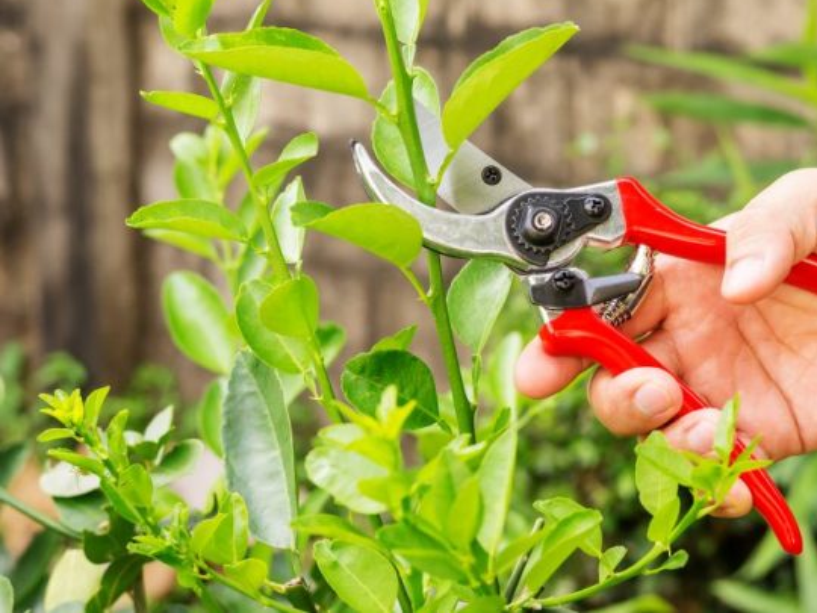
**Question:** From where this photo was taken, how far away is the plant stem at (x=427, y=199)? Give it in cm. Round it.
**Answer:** Approx. 60 centimetres.

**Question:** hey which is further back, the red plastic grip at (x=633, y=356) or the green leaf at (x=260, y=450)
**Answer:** The red plastic grip.

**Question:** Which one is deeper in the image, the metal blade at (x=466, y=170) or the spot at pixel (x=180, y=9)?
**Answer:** The metal blade at (x=466, y=170).

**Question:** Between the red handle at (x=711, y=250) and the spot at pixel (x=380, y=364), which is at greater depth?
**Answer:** The red handle at (x=711, y=250).

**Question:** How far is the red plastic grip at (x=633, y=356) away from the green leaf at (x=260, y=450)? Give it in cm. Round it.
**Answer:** Approx. 17 centimetres.

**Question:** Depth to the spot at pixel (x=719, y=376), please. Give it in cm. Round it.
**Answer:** Approx. 82 centimetres.

